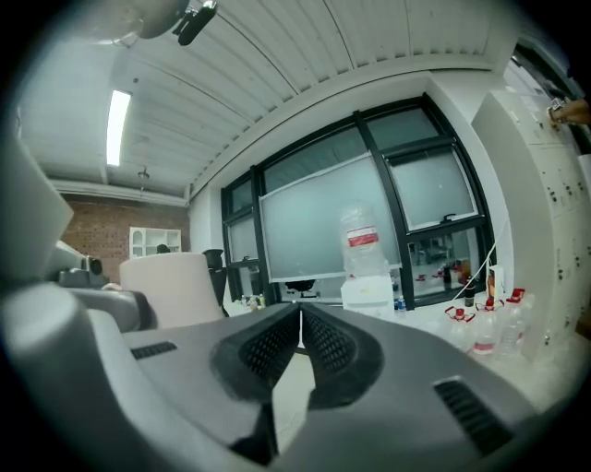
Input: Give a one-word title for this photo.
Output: Room
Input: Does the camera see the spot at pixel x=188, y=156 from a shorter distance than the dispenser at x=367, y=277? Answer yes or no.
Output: no
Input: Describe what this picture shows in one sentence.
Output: A fisheye view from a gripper looks across an indoor room with dark-framed windows, a water dispenser, large clear bottles on the floor and white lockers on the right.
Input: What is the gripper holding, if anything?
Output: Nothing.
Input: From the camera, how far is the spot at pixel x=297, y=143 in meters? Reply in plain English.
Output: The spot at pixel x=297, y=143 is at a depth of 1.72 m.
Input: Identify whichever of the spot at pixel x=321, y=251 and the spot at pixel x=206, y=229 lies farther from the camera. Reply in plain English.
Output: For the spot at pixel x=321, y=251 versus the spot at pixel x=206, y=229, the deeper object is the spot at pixel x=206, y=229.
